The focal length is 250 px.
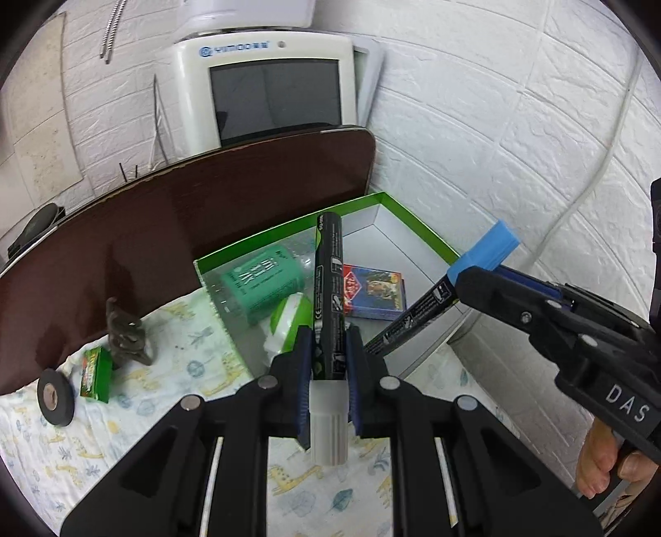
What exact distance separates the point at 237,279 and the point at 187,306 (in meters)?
0.084

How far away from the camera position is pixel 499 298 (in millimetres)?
78

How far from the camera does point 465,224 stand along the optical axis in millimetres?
268

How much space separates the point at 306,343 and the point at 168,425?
0.204 ft

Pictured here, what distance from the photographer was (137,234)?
6.76 inches

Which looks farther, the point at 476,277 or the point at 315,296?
the point at 315,296

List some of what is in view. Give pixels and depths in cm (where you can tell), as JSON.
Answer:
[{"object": "red-blue card pack", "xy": [376, 291], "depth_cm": 27.5}, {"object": "giraffe cloth", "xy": [124, 434]}, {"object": "white cap", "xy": [329, 427], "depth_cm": 9.1}, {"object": "open green box", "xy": [417, 223], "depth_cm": 32.2}, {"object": "teal pack", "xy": [260, 285], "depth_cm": 23.8}, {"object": "small green box", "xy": [97, 374]}]

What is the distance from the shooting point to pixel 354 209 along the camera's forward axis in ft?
1.106

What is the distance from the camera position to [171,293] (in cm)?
23.9

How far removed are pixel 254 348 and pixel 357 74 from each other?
35.5cm

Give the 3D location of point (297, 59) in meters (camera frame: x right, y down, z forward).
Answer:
(-0.037, -0.227, 0.200)

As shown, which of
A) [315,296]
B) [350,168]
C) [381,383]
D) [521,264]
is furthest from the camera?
[350,168]

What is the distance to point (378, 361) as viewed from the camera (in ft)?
0.302

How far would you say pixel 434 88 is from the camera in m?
0.212

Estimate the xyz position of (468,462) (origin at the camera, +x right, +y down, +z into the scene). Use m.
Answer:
(0.034, 0.048, 0.043)

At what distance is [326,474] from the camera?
18.0 cm

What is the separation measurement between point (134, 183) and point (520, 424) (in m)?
0.594

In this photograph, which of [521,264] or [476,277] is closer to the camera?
[476,277]
